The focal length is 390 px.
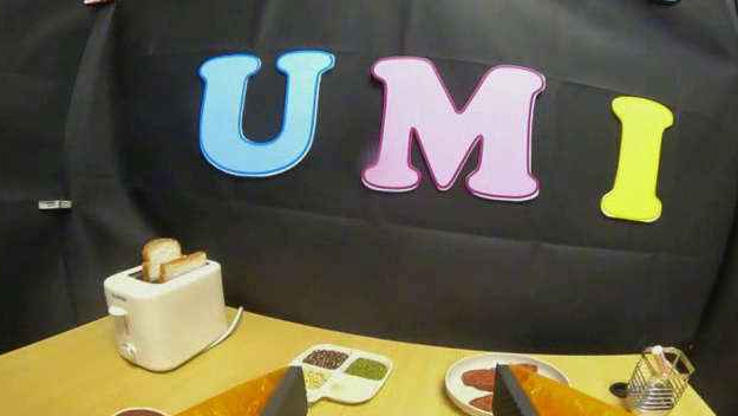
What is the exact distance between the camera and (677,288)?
654mm

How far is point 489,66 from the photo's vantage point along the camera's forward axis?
707mm

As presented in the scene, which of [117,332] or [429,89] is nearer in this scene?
[117,332]

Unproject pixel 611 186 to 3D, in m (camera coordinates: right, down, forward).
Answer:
(0.491, -0.054, 0.679)

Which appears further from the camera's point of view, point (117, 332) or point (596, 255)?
point (596, 255)

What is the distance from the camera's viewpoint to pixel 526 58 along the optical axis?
69.4cm

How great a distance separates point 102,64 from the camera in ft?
2.994

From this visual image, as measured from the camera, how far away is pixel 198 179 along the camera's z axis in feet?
2.752

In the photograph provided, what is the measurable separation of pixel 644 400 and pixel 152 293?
2.444 feet

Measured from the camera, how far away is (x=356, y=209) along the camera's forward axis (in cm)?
76.6

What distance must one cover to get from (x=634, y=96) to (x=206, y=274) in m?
0.934

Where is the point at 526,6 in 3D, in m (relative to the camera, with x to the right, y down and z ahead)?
(0.328, -0.508, 0.684)

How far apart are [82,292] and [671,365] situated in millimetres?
1505

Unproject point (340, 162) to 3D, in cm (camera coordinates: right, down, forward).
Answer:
(-5.8, -10.4, 76.7)

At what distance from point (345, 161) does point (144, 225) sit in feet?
1.950

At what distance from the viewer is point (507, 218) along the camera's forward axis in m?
0.715

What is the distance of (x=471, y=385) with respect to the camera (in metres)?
0.545

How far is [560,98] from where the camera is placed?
687 millimetres

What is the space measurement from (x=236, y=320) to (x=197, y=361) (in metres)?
0.147

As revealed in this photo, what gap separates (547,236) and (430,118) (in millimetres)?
354
